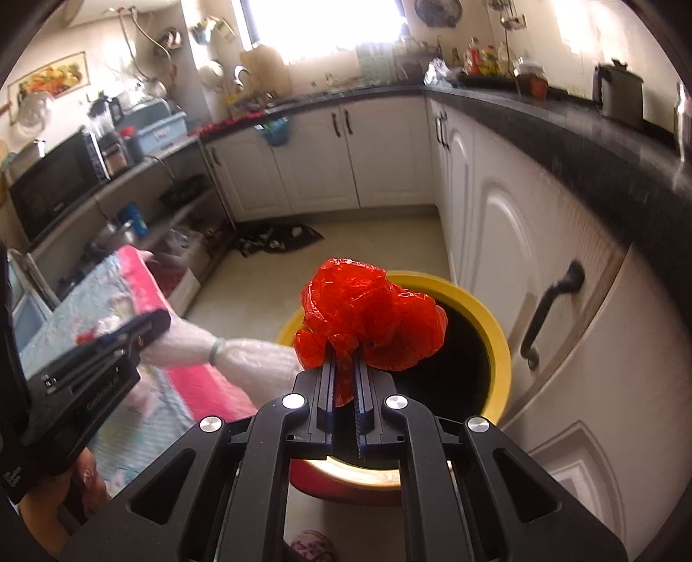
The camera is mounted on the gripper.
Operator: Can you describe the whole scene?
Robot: This is a kitchen with white cabinets, a dark countertop and a bright window at the back. Shelves on the left hold a microwave and various kitchen items, while bottles and a metal pot stand on the counter to the right. In the foreground, a gripper holds a red plastic bag above a yellow-rimmed bin, and another gripper-like device is held at the left.
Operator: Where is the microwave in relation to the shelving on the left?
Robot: The microwave is on top of the shelving.
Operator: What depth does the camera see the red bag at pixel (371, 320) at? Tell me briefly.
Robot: I'd estimate 11.3 cm.
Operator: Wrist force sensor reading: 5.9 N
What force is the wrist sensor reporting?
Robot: 5.9 N
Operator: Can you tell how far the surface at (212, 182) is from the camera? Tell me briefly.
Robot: I'd say 141.7 cm.
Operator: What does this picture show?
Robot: A gripper is holding a crumpled red plastic bag over a round bin with a yellow rim in a kitchen.
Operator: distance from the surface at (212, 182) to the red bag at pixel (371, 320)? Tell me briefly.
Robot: The distance is about 167.3 cm.
